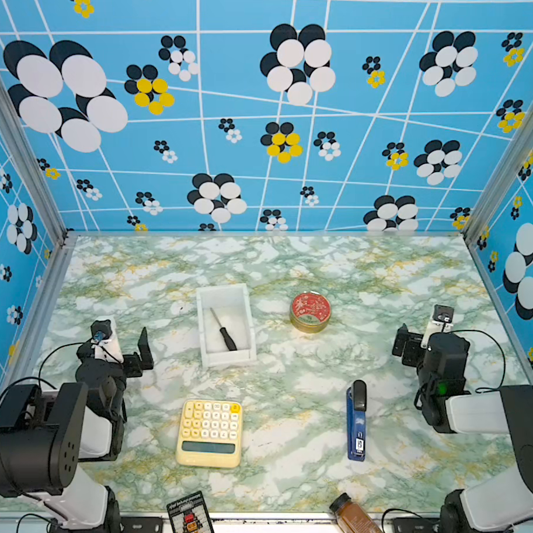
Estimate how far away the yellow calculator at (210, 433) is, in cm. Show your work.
Edges: (179, 431), (242, 435)
Real size: about 12.7 cm
Size in pixels = sqrt((242 - 179)^2 + (435 - 431)^2) = 63 px
Focal length: about 430 px
Distance = focal length * real size / size in pixels = 430 * 12.7 / 63 = 86.7 cm
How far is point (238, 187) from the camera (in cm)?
115.4
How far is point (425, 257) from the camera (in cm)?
117.7
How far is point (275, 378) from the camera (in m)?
0.95
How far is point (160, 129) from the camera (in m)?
1.02
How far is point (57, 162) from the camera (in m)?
1.08
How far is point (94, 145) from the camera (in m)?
1.05
